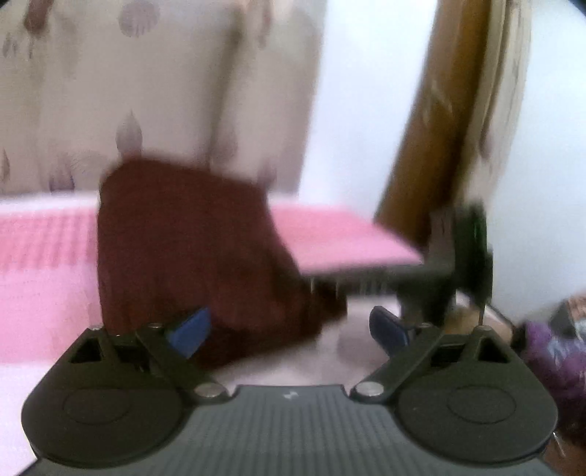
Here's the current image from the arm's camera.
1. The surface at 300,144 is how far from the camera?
About 59 cm
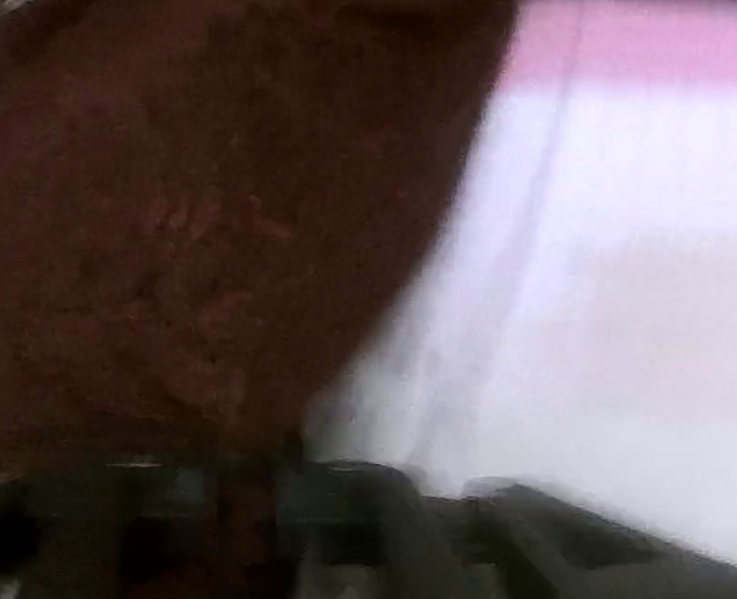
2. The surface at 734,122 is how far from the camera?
About 20 cm
